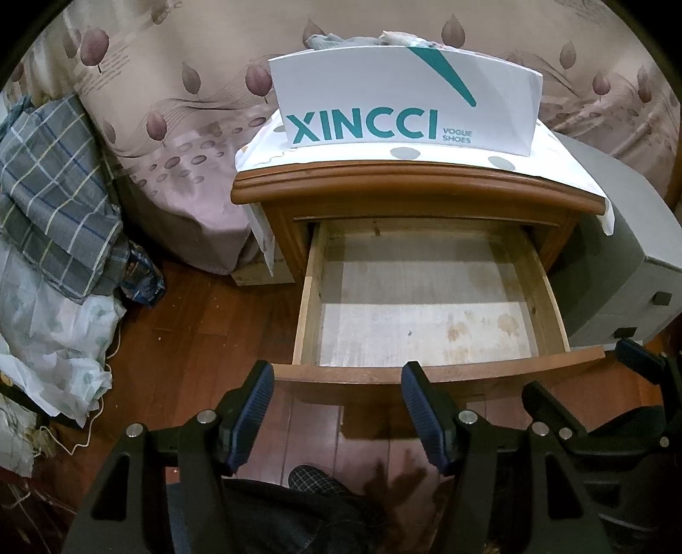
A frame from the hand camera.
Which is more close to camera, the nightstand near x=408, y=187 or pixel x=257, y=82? The nightstand near x=408, y=187
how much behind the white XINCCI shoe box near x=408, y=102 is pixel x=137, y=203 Approximately 478 mm
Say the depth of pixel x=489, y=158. Approximately 207 mm
